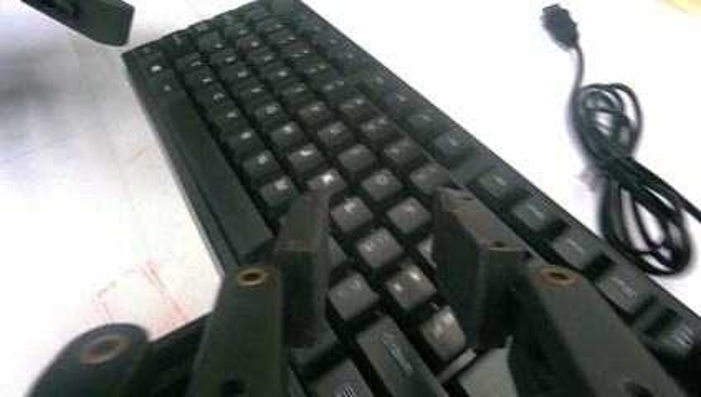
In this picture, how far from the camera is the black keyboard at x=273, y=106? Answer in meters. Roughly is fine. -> Approximately 0.19 meters.
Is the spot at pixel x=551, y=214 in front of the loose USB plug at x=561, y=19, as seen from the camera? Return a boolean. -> true
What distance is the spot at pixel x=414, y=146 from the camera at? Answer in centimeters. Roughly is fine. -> Somewhere near 17 centimeters.
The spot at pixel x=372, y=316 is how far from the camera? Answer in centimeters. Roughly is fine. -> Maybe 12 centimeters.
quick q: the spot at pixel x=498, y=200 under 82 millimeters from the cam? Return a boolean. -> false
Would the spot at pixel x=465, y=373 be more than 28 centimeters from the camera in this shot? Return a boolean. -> false
